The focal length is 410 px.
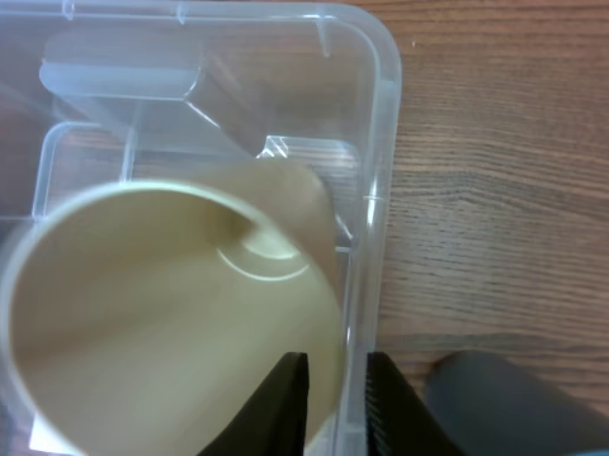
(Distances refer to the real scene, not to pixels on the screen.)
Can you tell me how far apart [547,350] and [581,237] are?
7.5cm

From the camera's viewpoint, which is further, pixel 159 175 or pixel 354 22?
pixel 159 175

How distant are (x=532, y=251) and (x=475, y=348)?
73 mm

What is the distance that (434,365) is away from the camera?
0.863 feet

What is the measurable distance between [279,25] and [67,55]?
0.374 feet

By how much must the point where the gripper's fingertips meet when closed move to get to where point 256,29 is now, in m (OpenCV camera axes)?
(-0.024, -0.113, 0.069)

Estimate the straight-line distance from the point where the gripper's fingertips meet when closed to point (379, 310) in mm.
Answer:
184

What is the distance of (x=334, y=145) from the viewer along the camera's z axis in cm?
27.9

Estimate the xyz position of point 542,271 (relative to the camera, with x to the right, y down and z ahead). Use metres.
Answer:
(0.153, 0.028, 0.255)

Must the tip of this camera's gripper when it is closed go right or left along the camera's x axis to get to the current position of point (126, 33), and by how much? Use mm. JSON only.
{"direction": "left", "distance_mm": 81}

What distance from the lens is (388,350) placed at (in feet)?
0.883

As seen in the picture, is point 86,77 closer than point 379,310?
Yes

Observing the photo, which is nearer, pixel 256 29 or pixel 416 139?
pixel 256 29

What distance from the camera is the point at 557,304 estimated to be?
25.2 centimetres

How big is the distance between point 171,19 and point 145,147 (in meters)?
0.158

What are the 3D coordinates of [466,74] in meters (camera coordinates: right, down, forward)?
(0.111, -0.105, 0.274)

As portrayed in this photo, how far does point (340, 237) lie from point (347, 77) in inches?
4.48

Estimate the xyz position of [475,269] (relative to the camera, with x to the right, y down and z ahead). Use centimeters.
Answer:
(11.2, 2.7, 26.3)

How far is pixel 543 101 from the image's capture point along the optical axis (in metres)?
0.263

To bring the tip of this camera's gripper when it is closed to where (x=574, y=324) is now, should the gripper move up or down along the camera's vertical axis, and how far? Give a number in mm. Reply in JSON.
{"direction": "down", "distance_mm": 27}

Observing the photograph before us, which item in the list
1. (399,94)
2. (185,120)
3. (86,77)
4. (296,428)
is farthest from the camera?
(185,120)

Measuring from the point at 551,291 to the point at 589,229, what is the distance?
0.047m

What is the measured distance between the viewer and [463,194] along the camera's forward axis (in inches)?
10.54

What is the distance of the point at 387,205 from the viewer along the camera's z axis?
0.146m

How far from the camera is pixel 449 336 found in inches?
10.34

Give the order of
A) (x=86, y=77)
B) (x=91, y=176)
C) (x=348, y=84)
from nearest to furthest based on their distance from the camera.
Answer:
(x=348, y=84) < (x=86, y=77) < (x=91, y=176)

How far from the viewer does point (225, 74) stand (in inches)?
7.98
